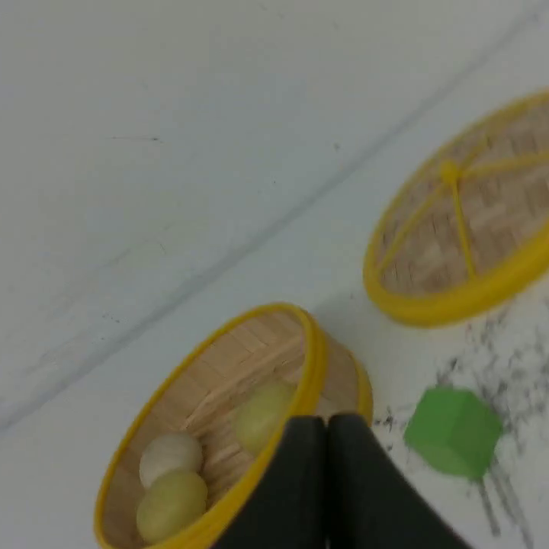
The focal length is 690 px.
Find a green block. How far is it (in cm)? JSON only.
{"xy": [453, 431], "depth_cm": 36.5}
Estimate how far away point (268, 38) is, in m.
0.74
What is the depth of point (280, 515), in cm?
8.3
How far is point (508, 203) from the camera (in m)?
0.48
